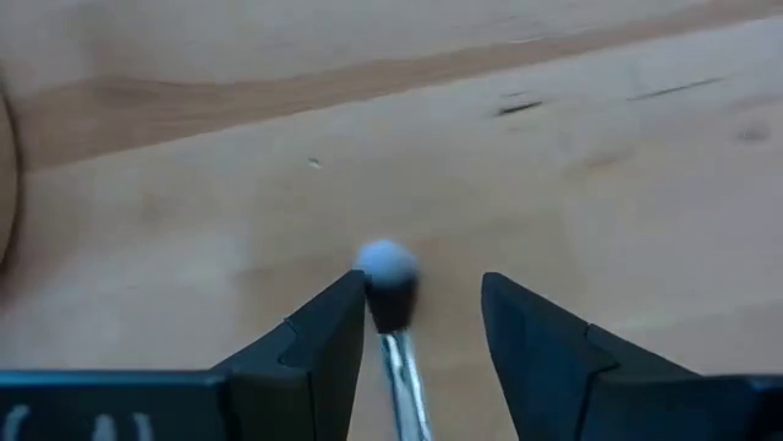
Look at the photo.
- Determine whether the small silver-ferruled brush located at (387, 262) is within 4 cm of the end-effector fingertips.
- Yes
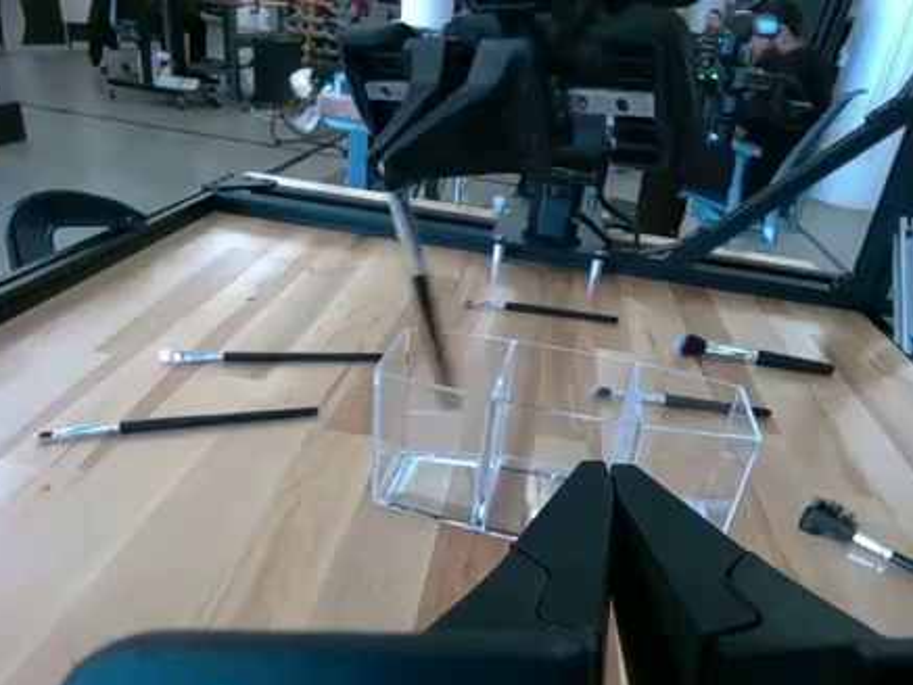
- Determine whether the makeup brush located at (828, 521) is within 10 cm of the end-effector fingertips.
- No
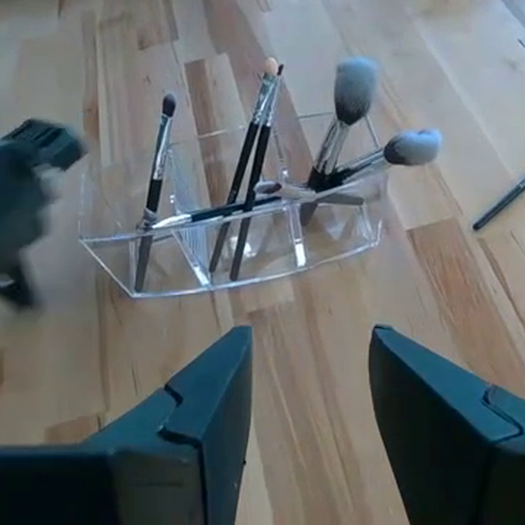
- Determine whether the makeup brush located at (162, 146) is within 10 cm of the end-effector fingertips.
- No
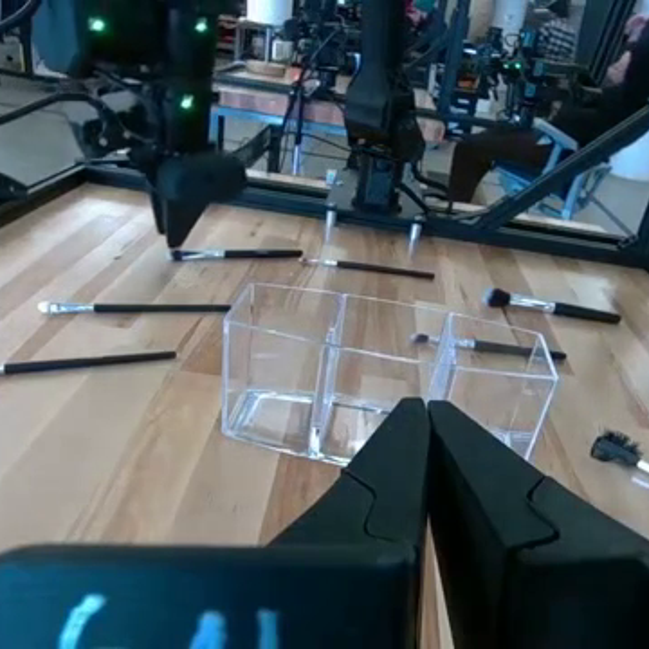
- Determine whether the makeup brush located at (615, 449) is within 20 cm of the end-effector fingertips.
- No
